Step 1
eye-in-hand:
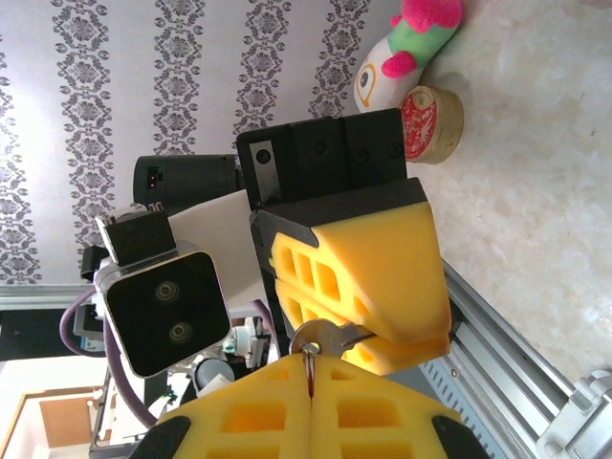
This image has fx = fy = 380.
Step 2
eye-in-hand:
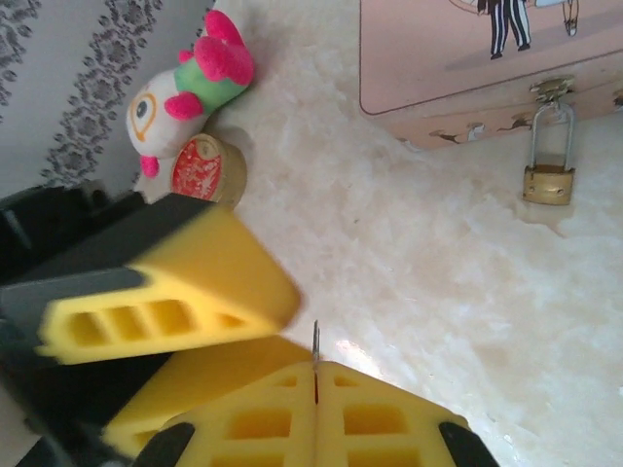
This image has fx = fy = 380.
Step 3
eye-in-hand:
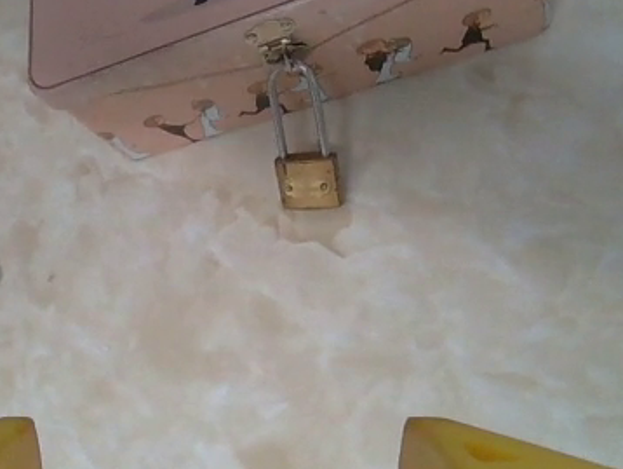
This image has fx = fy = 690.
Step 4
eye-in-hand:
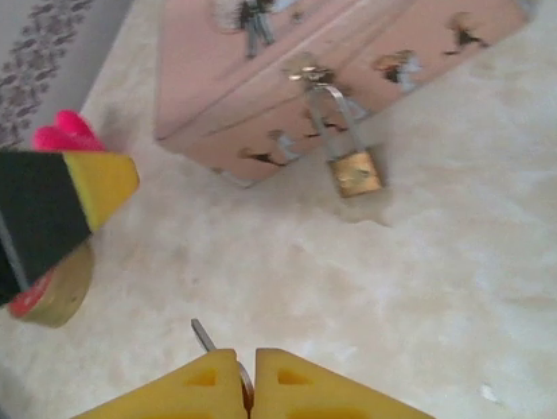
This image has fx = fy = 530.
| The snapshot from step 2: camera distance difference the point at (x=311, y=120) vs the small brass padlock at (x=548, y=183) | 0.155m |
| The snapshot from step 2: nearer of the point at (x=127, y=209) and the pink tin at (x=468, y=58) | the point at (x=127, y=209) |
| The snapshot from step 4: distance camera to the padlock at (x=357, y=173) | 0.330m |
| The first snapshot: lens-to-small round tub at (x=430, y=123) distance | 0.460m |
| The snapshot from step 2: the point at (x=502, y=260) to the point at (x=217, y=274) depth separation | 0.201m |
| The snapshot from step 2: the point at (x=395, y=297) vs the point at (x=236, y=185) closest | the point at (x=395, y=297) |
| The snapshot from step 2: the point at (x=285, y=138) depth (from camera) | 0.436m |
